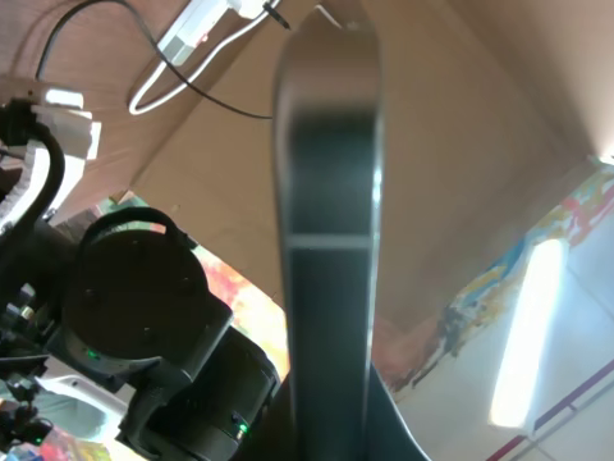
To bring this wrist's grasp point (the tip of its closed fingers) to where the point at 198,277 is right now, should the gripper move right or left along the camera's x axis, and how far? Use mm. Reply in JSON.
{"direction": "left", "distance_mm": 55}

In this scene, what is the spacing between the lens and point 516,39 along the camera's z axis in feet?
2.372

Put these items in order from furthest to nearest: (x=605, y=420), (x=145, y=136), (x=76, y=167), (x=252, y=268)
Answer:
(x=605, y=420), (x=252, y=268), (x=145, y=136), (x=76, y=167)

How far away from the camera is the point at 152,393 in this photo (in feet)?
0.723

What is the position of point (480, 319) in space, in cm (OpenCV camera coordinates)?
(122.2, 62.6, 283.5)

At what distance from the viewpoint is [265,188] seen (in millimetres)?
967

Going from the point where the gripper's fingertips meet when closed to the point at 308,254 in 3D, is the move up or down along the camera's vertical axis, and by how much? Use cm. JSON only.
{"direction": "up", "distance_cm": 3.1}

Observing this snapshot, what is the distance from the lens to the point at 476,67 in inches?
33.43

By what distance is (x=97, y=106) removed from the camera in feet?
1.633

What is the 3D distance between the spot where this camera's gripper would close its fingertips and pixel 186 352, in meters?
0.105

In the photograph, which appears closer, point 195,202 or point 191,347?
point 191,347

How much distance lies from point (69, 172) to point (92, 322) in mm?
93

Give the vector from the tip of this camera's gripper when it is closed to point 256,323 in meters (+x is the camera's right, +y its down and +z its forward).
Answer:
(-0.297, 0.510, 2.360)

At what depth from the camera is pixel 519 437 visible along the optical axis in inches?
92.22

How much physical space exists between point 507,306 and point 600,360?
61.3cm

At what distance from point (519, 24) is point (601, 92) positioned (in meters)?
0.181

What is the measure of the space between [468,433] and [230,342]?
9.310 ft

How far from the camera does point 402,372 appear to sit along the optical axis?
9.545ft

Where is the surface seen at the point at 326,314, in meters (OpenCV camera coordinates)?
(0.003, 0.010, 0.051)

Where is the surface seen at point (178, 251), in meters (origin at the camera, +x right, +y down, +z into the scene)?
(-0.059, 0.010, 0.197)

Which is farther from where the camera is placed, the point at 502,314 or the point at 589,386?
the point at 502,314

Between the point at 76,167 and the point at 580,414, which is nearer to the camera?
the point at 76,167

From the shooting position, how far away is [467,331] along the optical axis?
9.413 ft

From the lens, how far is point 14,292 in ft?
0.731

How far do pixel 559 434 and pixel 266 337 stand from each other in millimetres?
1802

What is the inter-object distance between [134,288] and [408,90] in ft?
2.677

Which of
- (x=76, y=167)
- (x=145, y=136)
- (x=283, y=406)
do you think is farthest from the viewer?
(x=145, y=136)
